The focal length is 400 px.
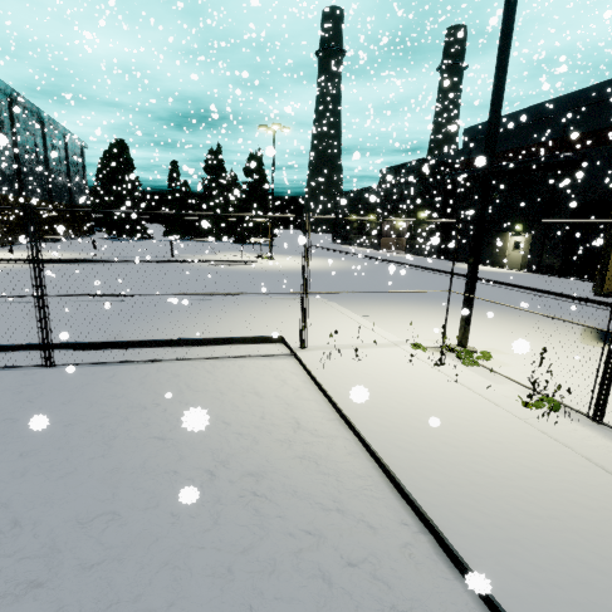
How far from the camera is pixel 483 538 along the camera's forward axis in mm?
3635

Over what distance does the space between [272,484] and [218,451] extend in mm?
966

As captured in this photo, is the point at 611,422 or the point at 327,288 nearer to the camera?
the point at 611,422

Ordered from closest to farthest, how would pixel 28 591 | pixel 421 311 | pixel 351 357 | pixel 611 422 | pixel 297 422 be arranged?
pixel 28 591
pixel 297 422
pixel 611 422
pixel 351 357
pixel 421 311

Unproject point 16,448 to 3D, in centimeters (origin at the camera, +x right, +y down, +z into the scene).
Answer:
(-369, 182, 480)

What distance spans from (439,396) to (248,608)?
4729 mm

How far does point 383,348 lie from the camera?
932cm

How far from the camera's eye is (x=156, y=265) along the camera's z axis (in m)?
27.0

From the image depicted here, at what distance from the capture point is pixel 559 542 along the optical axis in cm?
366

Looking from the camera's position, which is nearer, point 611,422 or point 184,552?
point 184,552

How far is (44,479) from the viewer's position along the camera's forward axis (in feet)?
13.9

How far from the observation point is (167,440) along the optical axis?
17.0 ft

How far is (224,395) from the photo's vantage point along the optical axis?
6.70 m

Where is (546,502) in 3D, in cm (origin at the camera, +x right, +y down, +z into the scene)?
(245, 203, 421)

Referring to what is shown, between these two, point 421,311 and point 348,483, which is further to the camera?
point 421,311

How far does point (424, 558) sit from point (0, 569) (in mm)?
3613

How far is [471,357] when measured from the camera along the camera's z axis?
9203 mm

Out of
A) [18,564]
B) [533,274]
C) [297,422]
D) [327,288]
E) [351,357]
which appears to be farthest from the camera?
[533,274]

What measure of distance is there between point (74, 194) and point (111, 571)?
247ft

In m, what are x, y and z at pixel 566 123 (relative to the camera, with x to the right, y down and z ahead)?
(16.07, -11.22, 26.84)

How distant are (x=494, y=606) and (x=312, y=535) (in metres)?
1.52

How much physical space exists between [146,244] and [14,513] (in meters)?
49.0

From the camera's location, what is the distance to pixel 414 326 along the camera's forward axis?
12774 millimetres
